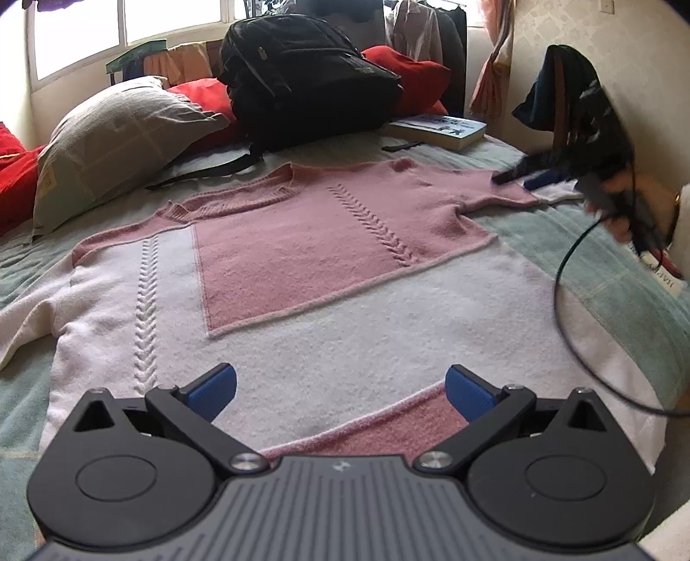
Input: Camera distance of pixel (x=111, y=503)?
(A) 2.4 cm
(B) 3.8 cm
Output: (B) 3.8 cm
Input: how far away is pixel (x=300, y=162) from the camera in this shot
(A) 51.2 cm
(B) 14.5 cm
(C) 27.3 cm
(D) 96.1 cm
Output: (A) 51.2 cm
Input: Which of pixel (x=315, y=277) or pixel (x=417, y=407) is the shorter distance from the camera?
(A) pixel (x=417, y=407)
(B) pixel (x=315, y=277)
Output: (A) pixel (x=417, y=407)
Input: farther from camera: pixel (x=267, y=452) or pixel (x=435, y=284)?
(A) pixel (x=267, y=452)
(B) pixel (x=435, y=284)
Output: (B) pixel (x=435, y=284)
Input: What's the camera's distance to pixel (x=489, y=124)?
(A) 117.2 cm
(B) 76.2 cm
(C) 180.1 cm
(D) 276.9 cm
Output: (C) 180.1 cm
